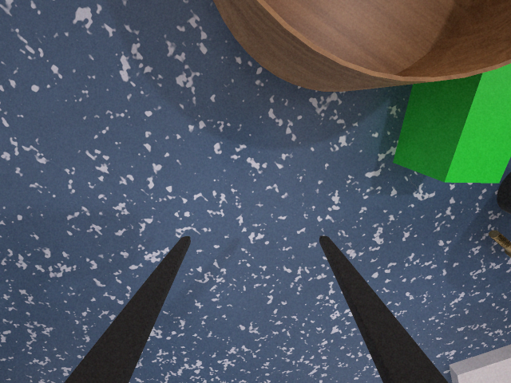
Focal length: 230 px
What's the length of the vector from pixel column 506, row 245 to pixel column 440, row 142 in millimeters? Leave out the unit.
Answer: 160
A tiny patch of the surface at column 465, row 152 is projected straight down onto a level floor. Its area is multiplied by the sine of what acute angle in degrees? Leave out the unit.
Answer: 90
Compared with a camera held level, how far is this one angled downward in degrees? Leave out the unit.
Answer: 69
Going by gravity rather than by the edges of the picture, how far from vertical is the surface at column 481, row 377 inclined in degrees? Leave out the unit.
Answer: 90
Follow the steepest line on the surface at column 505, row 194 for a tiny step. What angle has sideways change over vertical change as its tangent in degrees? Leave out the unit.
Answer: 6
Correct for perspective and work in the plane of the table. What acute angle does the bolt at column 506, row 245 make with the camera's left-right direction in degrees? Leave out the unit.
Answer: 36
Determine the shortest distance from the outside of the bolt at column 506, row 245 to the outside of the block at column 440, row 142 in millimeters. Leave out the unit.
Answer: 98
